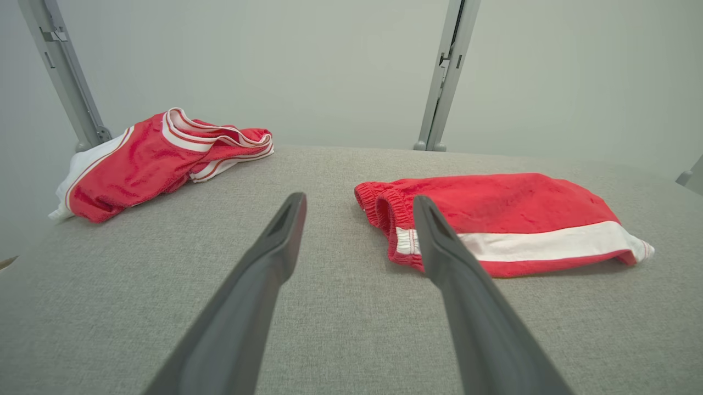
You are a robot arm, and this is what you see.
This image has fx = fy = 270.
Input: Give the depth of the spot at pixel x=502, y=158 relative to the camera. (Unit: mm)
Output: 516 mm
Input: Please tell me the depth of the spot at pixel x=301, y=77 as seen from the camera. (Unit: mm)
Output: 740 mm
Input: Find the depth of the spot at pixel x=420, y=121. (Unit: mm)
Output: 825 mm
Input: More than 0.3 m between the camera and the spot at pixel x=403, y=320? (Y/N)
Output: N
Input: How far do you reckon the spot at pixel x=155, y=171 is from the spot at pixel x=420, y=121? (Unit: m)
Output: 0.702 m
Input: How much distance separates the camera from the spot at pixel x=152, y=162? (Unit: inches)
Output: 12.8 in
